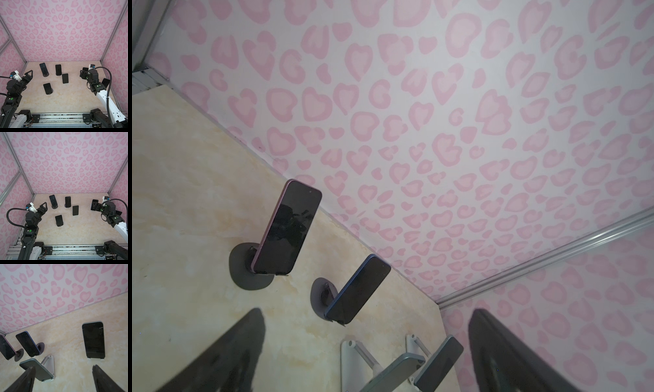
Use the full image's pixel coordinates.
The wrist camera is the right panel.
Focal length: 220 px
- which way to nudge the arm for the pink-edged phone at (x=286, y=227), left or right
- left
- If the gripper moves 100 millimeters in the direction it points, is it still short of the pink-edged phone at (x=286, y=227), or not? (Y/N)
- Y
